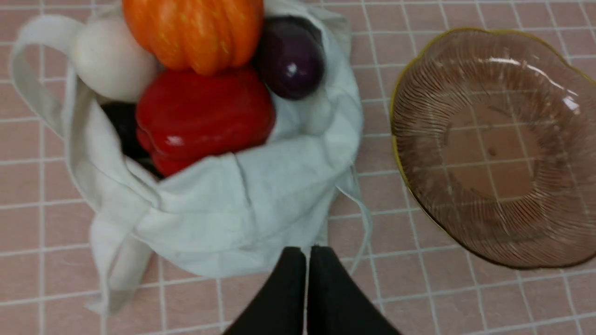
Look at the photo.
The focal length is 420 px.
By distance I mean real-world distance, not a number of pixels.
the point at 177,317–the point at 50,23 distance	0.23 m
the point at 177,317 range from camera	0.35 m
Distance (the point at 47,157, the point at 552,244)	0.47 m
